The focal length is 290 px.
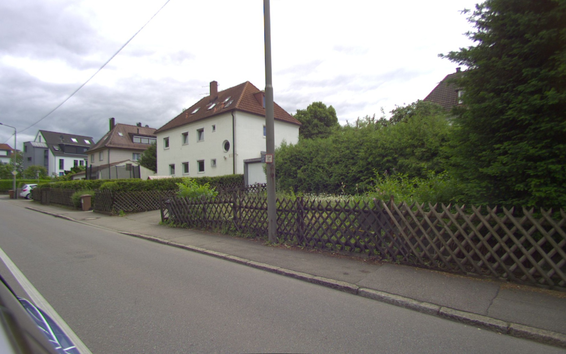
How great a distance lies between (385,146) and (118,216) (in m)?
12.4

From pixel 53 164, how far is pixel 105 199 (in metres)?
64.9

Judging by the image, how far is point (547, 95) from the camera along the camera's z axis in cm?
383

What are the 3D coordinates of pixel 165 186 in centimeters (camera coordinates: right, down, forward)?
(-625, 55, 1625)

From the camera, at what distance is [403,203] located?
5.85m

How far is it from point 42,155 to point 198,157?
193ft

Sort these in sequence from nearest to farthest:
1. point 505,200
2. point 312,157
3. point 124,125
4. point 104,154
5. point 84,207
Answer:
point 505,200
point 312,157
point 84,207
point 104,154
point 124,125

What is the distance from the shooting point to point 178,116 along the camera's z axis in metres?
33.0

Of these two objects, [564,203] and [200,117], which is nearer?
[564,203]

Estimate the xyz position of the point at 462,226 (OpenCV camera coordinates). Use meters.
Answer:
(2.81, 0.75, 4.50)

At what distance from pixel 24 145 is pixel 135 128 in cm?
3643

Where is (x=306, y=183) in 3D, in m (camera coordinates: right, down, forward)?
(1.05, 0.28, 11.10)

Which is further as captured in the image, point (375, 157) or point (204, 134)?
point (204, 134)

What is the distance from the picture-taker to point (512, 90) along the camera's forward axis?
4.36m

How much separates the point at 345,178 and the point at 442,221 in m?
4.97

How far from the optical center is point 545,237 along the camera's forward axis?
13.3ft

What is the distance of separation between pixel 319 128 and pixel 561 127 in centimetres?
4543

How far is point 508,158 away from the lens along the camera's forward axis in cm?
453

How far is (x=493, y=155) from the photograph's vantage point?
457cm

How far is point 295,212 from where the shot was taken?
6.70 meters

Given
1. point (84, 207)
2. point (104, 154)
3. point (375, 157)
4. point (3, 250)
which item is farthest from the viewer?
point (104, 154)

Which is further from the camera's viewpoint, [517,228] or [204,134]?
[204,134]

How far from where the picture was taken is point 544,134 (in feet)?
13.2
